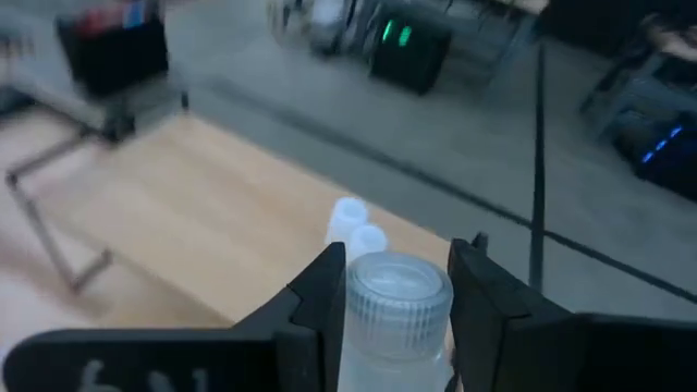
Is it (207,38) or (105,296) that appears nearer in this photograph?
(105,296)

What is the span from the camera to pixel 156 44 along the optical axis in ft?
6.669

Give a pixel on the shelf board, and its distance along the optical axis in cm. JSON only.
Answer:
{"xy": [207, 235], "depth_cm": 33.3}

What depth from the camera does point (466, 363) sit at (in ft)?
0.249

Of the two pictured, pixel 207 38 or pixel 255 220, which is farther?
pixel 207 38

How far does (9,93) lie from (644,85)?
3455 mm

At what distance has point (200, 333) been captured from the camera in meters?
0.035

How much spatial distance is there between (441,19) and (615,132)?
173.6 cm

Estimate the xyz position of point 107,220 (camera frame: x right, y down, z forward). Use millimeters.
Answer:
(-226, 20, 319)

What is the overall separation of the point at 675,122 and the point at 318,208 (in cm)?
331.8

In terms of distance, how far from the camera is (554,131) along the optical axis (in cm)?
293.7

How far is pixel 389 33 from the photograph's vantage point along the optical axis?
2.679 metres

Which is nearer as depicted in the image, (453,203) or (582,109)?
(453,203)

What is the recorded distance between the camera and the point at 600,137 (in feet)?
9.754

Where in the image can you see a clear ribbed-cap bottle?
[398,316]

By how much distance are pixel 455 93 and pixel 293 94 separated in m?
1.422

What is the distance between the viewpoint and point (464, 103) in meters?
2.918

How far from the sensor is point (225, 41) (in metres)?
2.748

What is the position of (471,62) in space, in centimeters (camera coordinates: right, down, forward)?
(107.4, -124.5, 322.3)
